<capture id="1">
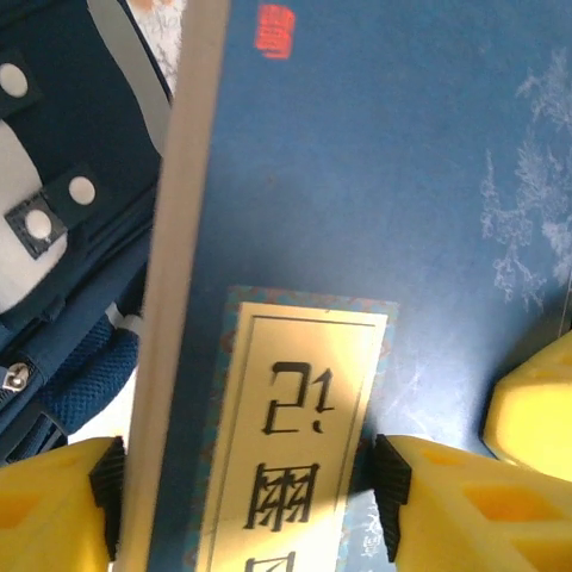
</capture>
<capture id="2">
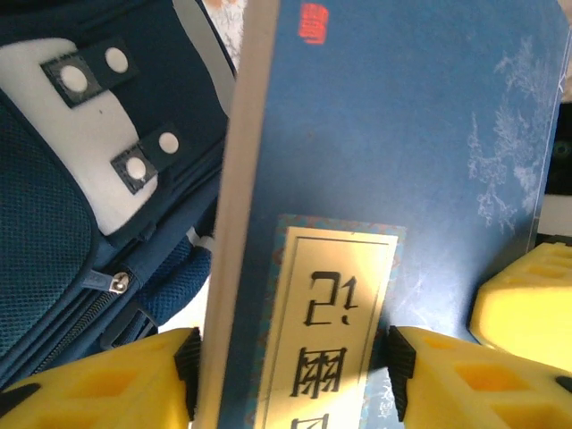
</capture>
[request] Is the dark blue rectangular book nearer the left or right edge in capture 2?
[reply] Right.
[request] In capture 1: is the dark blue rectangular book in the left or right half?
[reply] Right.
